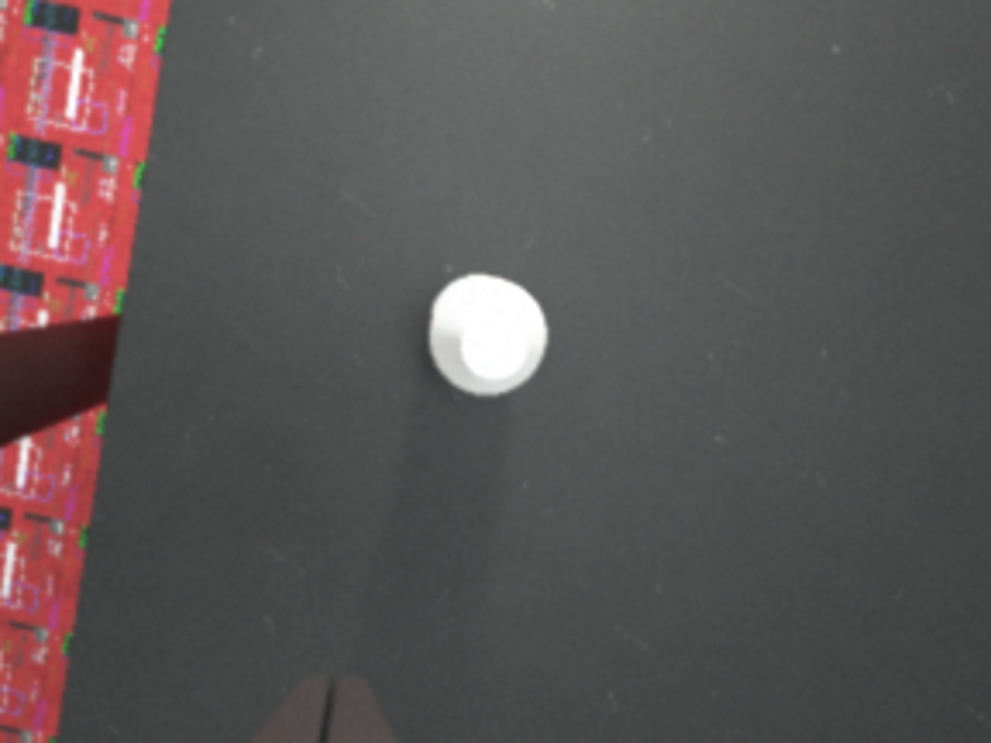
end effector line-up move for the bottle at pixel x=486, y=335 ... right: 0.049m and up: 0.031m
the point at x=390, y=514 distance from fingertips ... 0.438m
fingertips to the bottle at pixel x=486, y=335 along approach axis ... 0.272m
